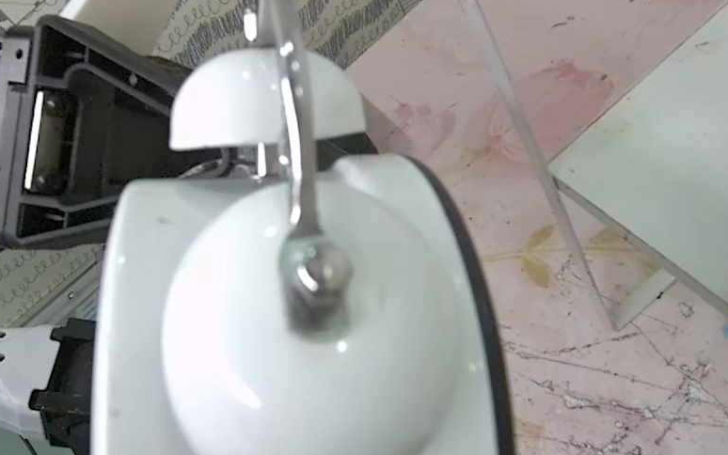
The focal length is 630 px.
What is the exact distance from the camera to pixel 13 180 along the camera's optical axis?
0.573 feet

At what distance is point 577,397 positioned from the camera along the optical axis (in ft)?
1.41

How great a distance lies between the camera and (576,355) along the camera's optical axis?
0.44m

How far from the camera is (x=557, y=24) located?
60.6 centimetres

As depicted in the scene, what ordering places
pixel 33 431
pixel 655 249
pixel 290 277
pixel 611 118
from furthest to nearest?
pixel 33 431
pixel 611 118
pixel 655 249
pixel 290 277

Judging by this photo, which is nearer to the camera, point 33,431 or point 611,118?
point 611,118

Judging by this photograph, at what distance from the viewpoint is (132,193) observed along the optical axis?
9.3 cm

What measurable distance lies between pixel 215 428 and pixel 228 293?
14 millimetres

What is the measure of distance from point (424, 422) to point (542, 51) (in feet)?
1.86

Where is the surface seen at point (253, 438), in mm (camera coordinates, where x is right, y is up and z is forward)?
(-13, -22, 73)

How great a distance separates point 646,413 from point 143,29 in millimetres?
350

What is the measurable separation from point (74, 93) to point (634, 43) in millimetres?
500

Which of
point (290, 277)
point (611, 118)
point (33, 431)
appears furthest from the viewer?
point (33, 431)

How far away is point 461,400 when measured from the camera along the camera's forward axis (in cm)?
8.5

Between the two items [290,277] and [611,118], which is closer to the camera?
[290,277]

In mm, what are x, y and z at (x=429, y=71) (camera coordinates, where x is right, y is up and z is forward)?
(64, 152, 654)

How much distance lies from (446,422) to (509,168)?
1.576ft

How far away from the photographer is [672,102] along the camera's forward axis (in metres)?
0.31

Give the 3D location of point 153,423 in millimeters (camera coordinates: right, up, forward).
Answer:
(-26, -22, 78)

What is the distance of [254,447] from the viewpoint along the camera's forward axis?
73mm

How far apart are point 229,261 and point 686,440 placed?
38.7cm

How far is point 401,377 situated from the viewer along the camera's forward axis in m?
0.08

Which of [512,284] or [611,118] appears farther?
[512,284]
